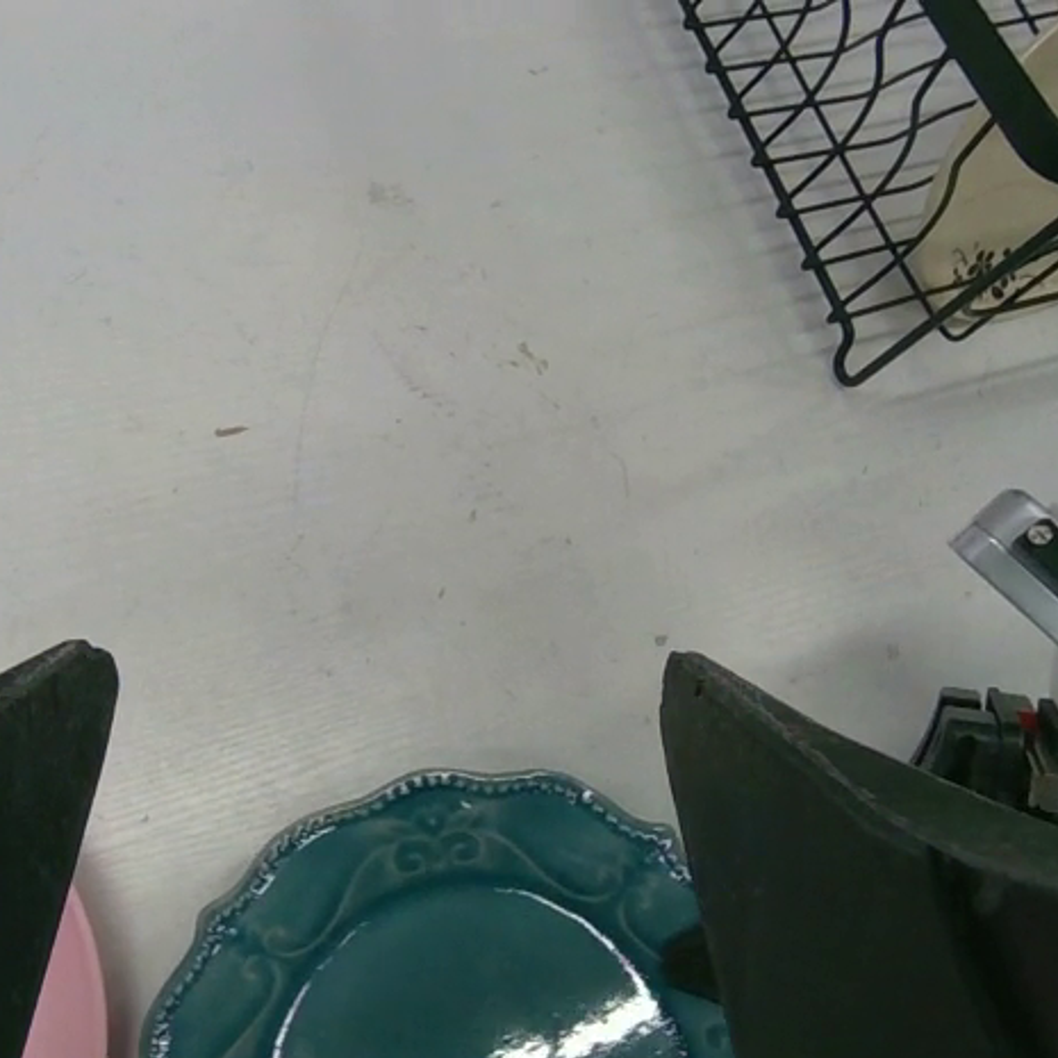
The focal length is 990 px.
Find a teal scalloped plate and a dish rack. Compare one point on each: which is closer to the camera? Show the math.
Teal scalloped plate: pixel (424, 956), depth ≈ 32.6 cm
Dish rack: pixel (852, 78), depth ≈ 46.7 cm
Depths: 32.6 < 46.7
Closer: teal scalloped plate
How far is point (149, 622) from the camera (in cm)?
36.0
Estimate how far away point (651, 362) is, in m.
0.414
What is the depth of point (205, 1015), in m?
0.301
